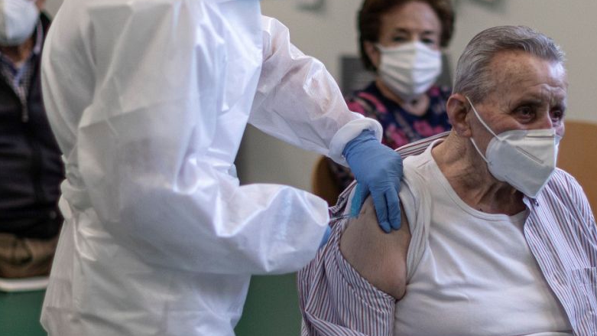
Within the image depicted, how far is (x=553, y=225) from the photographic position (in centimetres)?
196

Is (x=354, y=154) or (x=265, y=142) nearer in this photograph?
(x=354, y=154)

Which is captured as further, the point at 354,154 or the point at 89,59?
the point at 354,154

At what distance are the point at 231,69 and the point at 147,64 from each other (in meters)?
0.16

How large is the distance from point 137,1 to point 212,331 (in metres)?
0.45

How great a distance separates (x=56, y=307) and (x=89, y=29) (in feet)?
1.31

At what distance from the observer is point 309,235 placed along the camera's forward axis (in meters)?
1.67

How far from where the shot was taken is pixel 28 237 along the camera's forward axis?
3.17 m

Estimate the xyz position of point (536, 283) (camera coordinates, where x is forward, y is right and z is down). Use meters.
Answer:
(1.91, 0.37, 0.18)

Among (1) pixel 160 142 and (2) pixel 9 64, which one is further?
(2) pixel 9 64

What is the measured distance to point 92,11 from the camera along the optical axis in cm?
157

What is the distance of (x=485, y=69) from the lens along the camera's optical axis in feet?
6.26

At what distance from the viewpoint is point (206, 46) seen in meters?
1.58

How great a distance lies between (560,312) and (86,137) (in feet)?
2.62

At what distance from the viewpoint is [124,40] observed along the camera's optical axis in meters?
1.55

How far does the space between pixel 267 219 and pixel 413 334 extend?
0.38m

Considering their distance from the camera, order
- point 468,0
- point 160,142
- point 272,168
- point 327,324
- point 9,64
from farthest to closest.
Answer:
point 272,168 > point 468,0 > point 9,64 > point 327,324 > point 160,142

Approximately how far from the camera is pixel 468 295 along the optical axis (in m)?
1.87

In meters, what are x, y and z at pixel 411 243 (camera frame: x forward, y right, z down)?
(1.87, 0.17, 0.12)

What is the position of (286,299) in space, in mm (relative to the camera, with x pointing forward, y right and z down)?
(4400, -44, 470)

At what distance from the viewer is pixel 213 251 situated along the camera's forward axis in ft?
5.20

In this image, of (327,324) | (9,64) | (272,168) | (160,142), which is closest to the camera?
(160,142)

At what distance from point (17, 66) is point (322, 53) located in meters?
2.20
